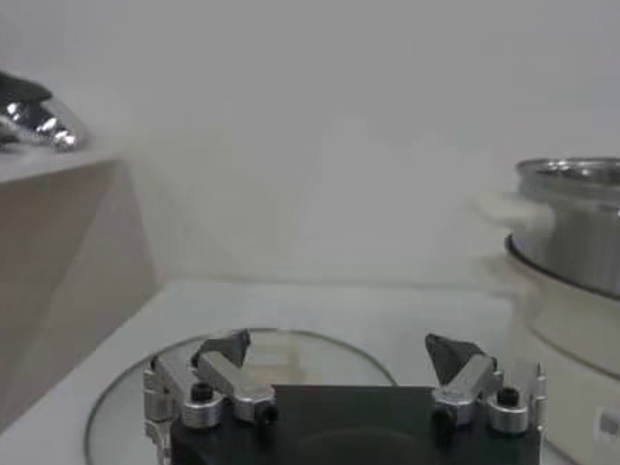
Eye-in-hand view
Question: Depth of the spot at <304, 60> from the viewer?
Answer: About 661 mm

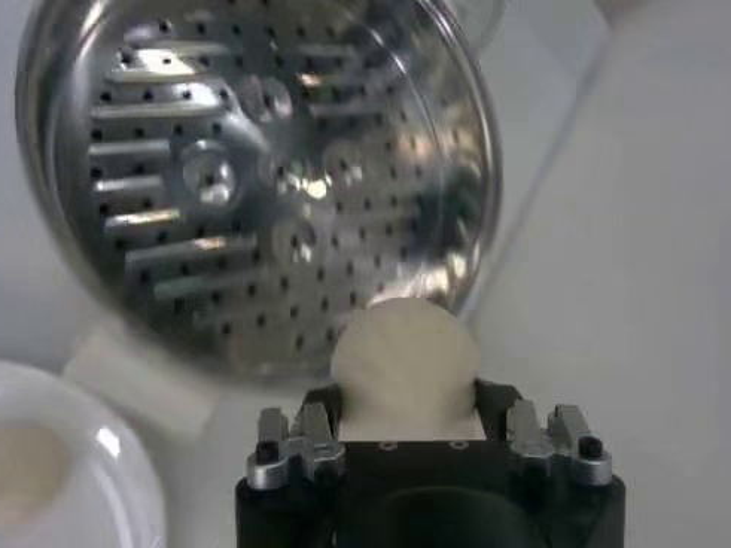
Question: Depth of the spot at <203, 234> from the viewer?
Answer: About 340 mm

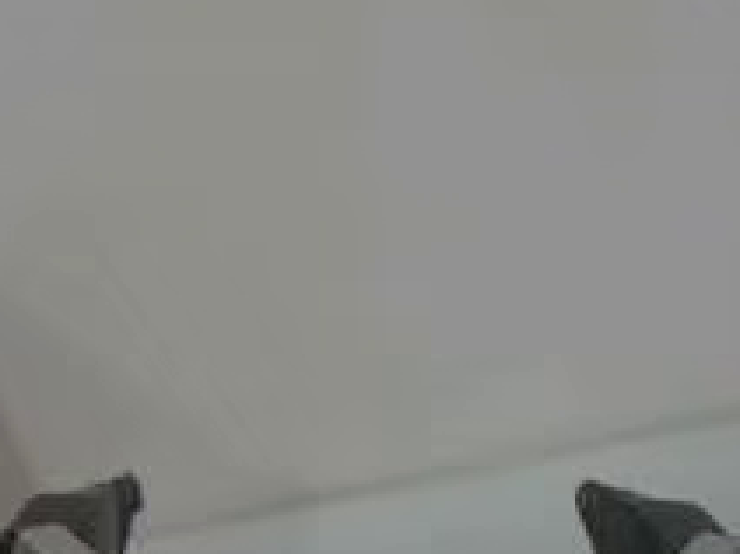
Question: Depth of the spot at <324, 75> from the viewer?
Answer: About 672 mm

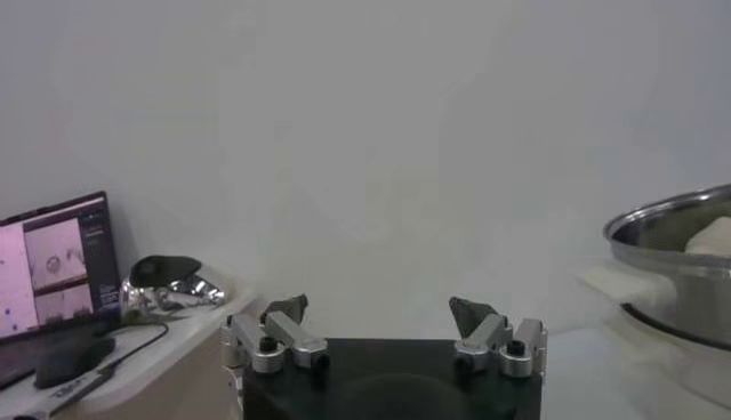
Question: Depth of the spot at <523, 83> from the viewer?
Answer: About 620 mm

